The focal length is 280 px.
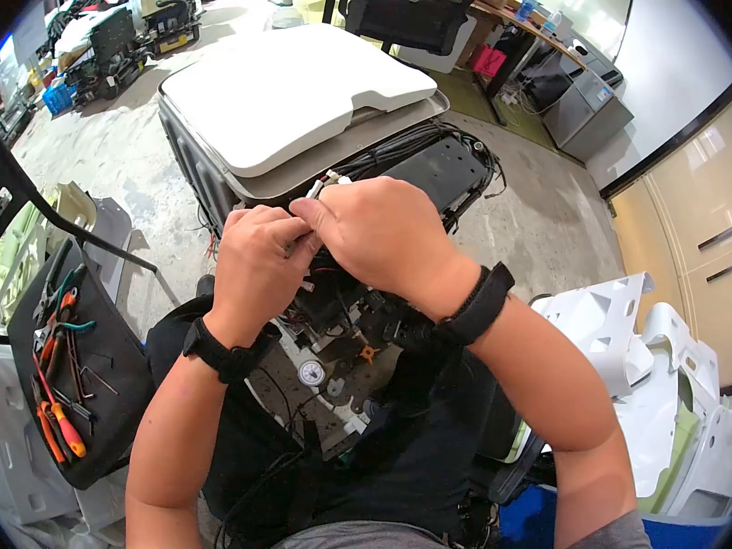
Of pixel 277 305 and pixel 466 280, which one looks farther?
pixel 277 305

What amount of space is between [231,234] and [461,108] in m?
1.722

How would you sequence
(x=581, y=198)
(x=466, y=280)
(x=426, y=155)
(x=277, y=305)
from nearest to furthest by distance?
(x=466, y=280) → (x=277, y=305) → (x=426, y=155) → (x=581, y=198)

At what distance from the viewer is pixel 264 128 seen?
0.883 feet

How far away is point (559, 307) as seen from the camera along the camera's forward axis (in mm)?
832

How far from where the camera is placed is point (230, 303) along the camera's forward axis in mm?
197

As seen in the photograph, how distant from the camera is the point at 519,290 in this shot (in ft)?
3.530

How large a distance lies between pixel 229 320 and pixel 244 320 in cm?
1.1

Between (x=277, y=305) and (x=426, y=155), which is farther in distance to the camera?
(x=426, y=155)

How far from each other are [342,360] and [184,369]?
24.10 inches

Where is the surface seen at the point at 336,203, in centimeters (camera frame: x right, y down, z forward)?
(-2.0, -4.9, 19.0)

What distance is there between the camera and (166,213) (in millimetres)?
831

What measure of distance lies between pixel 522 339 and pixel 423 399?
0.583 metres

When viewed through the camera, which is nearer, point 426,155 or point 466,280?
point 466,280

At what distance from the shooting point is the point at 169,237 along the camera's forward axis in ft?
2.650

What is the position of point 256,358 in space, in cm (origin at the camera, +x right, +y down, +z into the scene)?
(-32.3, 24.4, 76.4)

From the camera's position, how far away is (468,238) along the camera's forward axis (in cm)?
108.1

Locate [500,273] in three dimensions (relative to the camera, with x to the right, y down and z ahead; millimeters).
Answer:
(92, -2, 179)

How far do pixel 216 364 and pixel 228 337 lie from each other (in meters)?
0.659

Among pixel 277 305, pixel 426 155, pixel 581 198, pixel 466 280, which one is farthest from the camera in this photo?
pixel 581 198

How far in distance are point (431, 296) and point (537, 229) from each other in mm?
1368

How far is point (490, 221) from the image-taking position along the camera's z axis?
1154 mm

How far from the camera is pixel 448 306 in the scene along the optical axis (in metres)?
0.180
